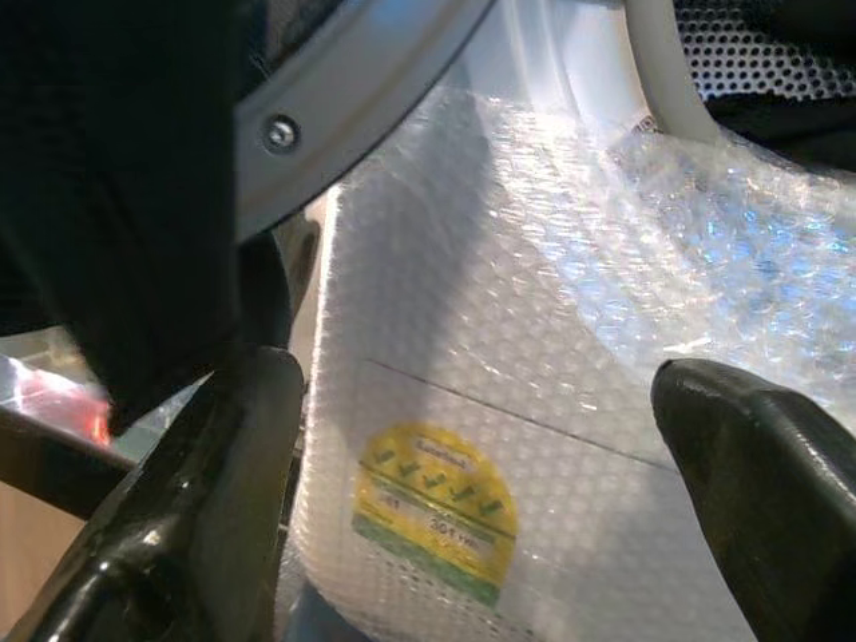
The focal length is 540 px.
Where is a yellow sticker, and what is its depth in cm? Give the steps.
Pixel: (435, 504)
Edge pixels: (361, 458), (516, 543)
Size in the image = sqrt((516 - 361)^2 + (543 - 458)^2) = 177 px
True size: about 8.2 cm
Distance from the camera = focal length * true size / size in the image = 540 * 8.2 / 177 = 25.0 cm
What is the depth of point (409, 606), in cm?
27.9
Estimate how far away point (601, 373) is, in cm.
19.2
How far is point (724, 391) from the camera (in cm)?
8.1
